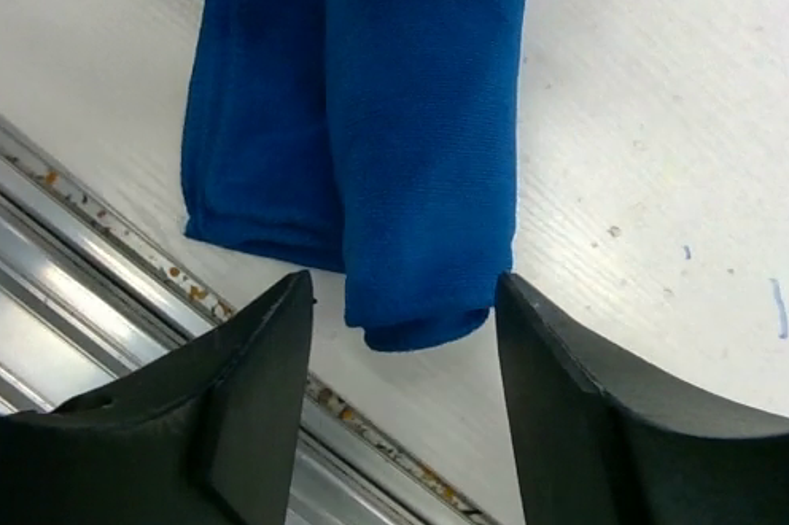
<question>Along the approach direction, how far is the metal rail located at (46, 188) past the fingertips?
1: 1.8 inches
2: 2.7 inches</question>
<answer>2</answer>
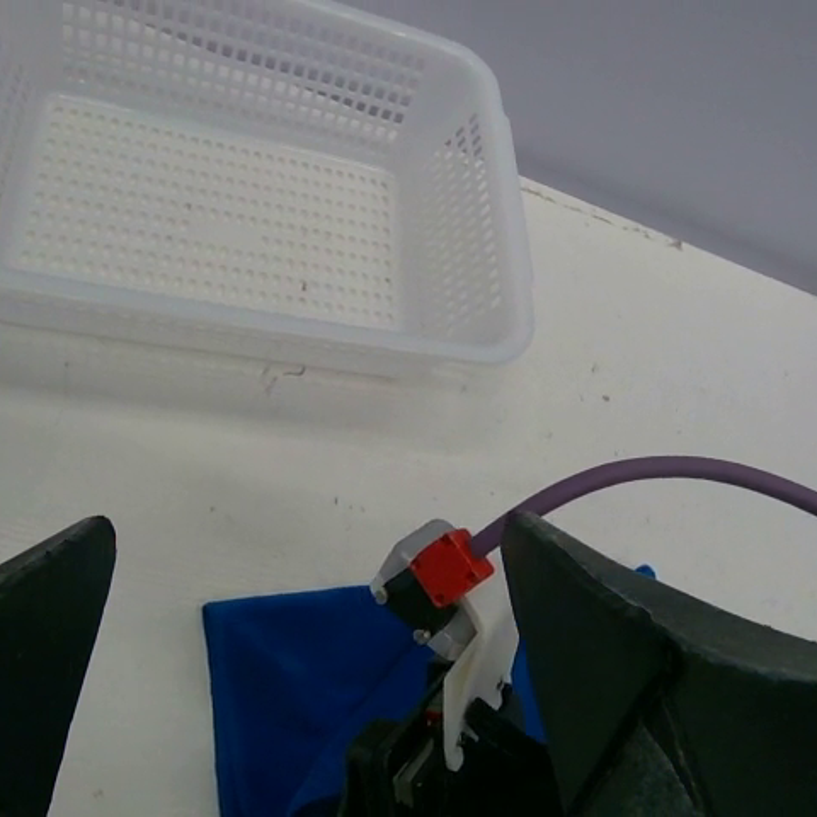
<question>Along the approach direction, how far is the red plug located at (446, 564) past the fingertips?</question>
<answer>1.1 inches</answer>
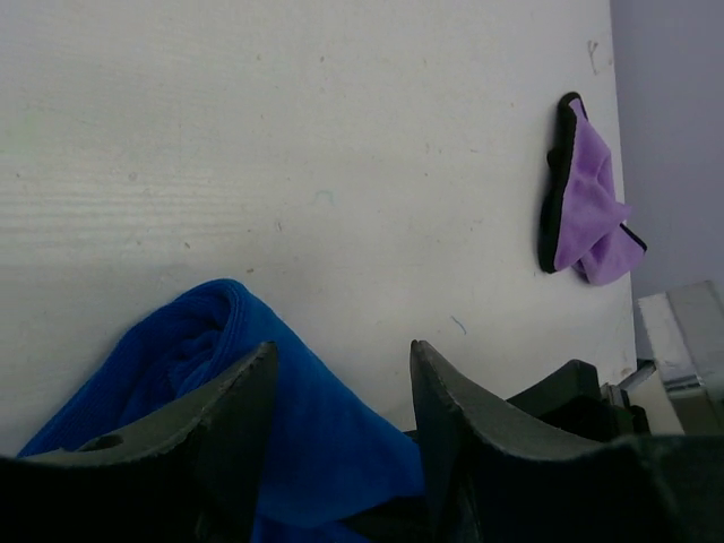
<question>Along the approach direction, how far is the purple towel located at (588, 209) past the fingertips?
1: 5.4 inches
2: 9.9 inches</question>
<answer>2</answer>
